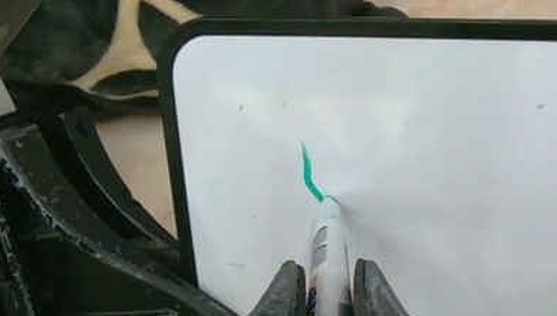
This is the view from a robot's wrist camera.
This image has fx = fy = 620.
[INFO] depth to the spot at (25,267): 23 cm
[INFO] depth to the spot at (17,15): 23 cm
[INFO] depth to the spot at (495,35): 18 cm
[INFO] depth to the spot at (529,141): 19 cm
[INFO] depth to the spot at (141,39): 39 cm
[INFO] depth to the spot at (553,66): 17 cm
